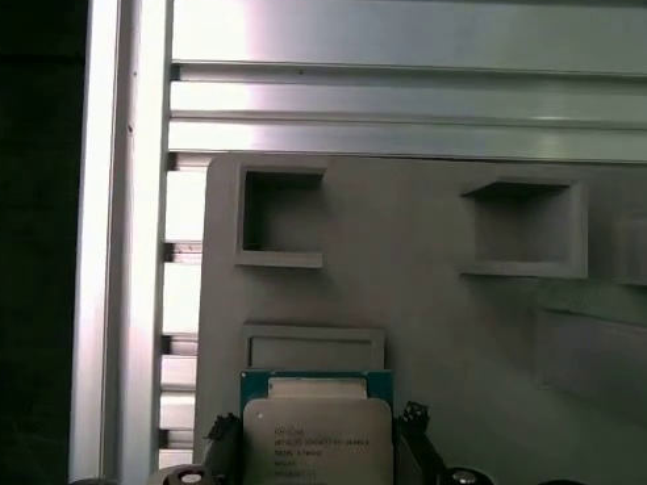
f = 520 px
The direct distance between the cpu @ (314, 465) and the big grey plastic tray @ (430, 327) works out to nine centimetres.
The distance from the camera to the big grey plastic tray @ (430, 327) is twenty-two centimetres.
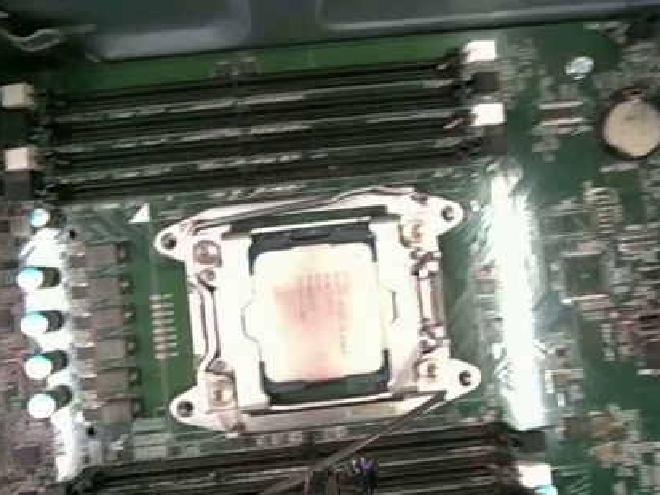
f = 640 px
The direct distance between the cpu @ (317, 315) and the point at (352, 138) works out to six centimetres.
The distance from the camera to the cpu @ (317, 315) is twenty-one centimetres.
